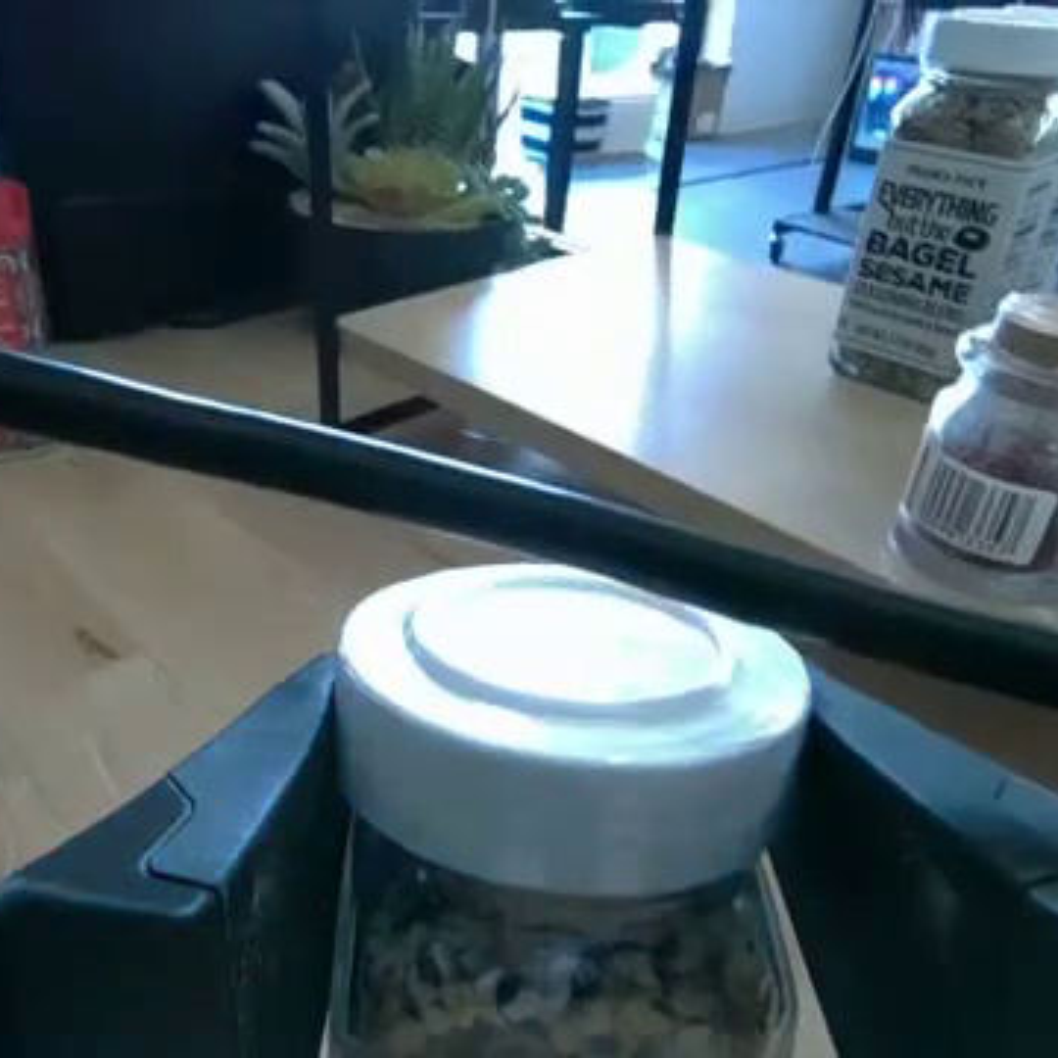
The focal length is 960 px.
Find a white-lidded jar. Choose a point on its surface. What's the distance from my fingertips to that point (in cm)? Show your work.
Where the fingertips would meet: pixel (554, 695), depth ≈ 10.9 cm
White-lidded jar: pixel (571, 715), depth ≈ 7.5 cm
Forward = object depth − fingertip depth = 7.5 − 10.9 = -3.4 cm
Right of the fingertips ≈ -0.2 cm
Down from the fingertips ≈ -0.4 cm
Distance = √(forward² + right² + down²) = √((-3.4)² + (-0.2)² + (-0.4)²) = 3.4 cm
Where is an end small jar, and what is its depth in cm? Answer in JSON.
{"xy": [1027, 445], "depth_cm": 19.6}
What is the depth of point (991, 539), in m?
0.21
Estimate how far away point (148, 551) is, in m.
0.29
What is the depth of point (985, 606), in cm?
21.1
